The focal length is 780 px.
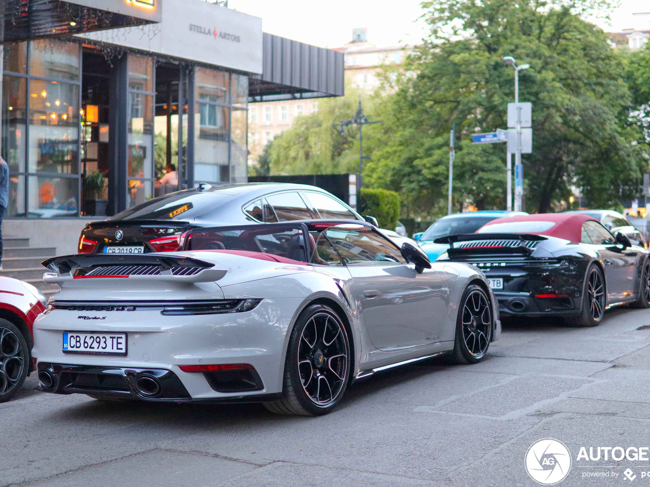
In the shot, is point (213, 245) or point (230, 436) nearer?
point (230, 436)

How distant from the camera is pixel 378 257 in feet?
20.1

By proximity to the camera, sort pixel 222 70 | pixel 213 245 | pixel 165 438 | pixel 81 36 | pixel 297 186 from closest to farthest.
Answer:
pixel 165 438 → pixel 213 245 → pixel 297 186 → pixel 81 36 → pixel 222 70

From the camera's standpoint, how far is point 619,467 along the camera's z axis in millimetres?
3839

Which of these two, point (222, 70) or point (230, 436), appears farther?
point (222, 70)

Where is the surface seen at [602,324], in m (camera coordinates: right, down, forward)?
(3.45, 1.01, 9.69)

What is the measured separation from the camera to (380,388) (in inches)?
237

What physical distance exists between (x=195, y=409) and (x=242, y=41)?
53.6ft

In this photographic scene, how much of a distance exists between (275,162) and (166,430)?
57655 mm

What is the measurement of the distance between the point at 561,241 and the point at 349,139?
53.0 m

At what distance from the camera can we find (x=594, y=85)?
38.0m

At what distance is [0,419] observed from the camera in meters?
5.26

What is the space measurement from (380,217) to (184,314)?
25.8 metres

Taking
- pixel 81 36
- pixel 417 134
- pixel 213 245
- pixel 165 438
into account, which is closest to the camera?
pixel 165 438

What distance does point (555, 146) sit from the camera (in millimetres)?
39396

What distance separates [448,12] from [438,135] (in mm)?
6048

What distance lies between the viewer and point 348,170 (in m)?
59.1

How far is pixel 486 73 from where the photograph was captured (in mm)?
35872

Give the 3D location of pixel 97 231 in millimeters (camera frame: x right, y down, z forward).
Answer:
(-2265, -115, 7810)

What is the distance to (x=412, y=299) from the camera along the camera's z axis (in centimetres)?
608

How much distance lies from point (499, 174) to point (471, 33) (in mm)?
7134

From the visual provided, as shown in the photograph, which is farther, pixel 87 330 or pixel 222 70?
pixel 222 70

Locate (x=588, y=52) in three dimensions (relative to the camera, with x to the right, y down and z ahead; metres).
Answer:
(12.89, -9.33, 38.10)
